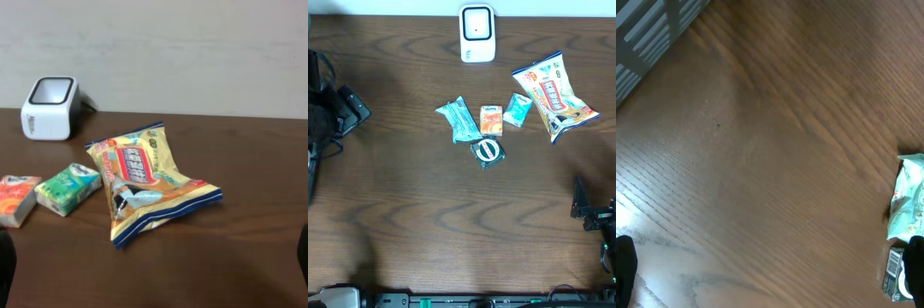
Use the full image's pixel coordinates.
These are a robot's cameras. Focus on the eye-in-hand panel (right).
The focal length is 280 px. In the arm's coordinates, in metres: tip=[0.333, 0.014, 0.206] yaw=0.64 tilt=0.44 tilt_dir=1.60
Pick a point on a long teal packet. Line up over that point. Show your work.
Long teal packet: pixel (917, 195)
Where the gripper would land: (714, 166)
Offset right in the picture ≈ 0.240 m
Offset up in the picture ≈ -0.038 m
Picture right, in the arm's axes = (cos(yaw), sin(yaw)) = (cos(0.64), sin(0.64)) = (0.802, 0.597)
Picture up, in the arm's axes = (-sin(yaw), cos(yaw)) = (-0.597, 0.802)
Move = offset right × picture right + offset up × picture up = 0.240 × (0.802, 0.597) + (-0.038) × (-0.597, 0.802) = (0.215, 0.113) m
Goal = tip + move = (0.333, 0.014) + (0.215, 0.113) = (0.548, 0.127) m
Length of the move = √(0.215² + 0.113²) = 0.243 m
Lined up to begin with (within 0.02 m)? 0.243 ≥ 0.02, so no
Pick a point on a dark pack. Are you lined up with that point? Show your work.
Dark pack: pixel (897, 272)
Where the gripper would land: (714, 166)
Offset right in the picture ≈ 0.231 m
Offset up in the picture ≈ -0.143 m
Picture right, in the arm's axes = (cos(yaw), sin(yaw)) = (cos(0.64), sin(0.64)) = (0.802, 0.597)
Picture up, in the arm's axes = (-sin(yaw), cos(yaw)) = (-0.597, 0.802)
Move = offset right × picture right + offset up × picture up = 0.231 × (0.802, 0.597) + (-0.143) × (-0.597, 0.802) = (0.271, 0.023) m
Goal = tip + move = (0.333, 0.014) + (0.271, 0.023) = (0.604, 0.037) m
Length of the move = √(0.271² + 0.023²) = 0.272 m
Lined up (within 0.02 m)? 0.272 ≥ 0.02, so no
